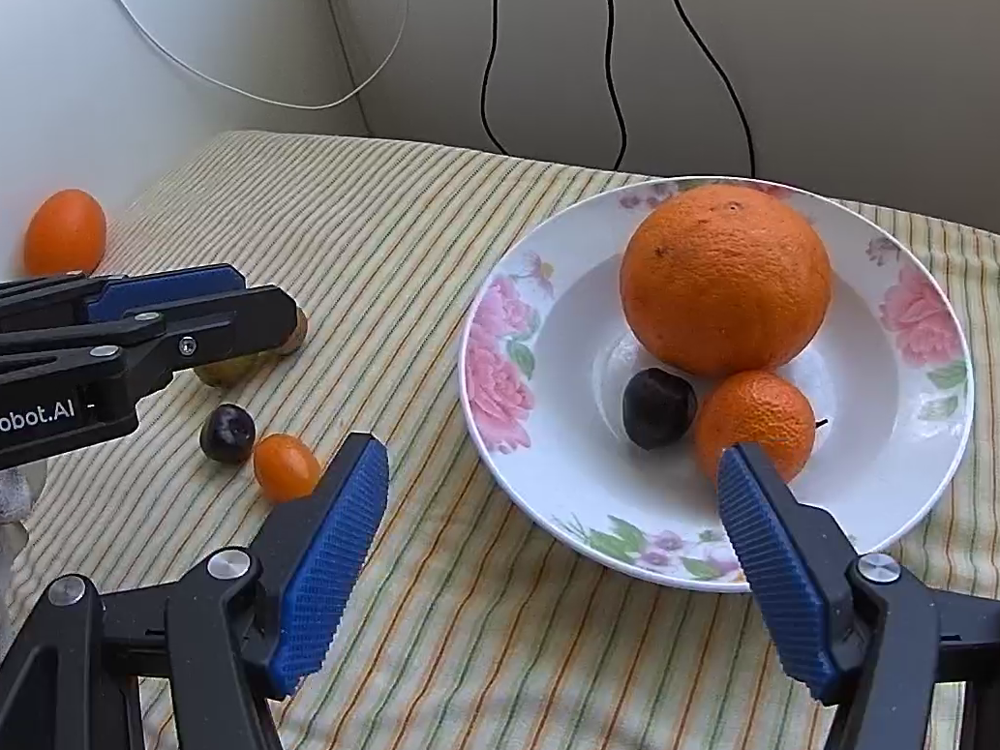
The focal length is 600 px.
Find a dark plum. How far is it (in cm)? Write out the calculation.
Position in the image: (657, 407)
Edges: (659, 368), (659, 450)
Apparent size = 450 - 368 = 82 px
Physical size: about 2.7 cm
Distance from the camera = focal length * physical size / apparent size = 600 * 2.7 / 82 = 19.8 cm
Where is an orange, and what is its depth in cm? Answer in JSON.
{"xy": [65, 231], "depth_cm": 30.4}
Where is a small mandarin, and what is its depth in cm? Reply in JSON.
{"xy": [752, 423], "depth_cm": 15.6}
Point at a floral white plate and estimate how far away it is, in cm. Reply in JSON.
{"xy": [922, 360], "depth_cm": 17.7}
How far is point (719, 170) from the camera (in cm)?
48.1
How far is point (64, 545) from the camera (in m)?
0.178
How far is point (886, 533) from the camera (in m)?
0.130
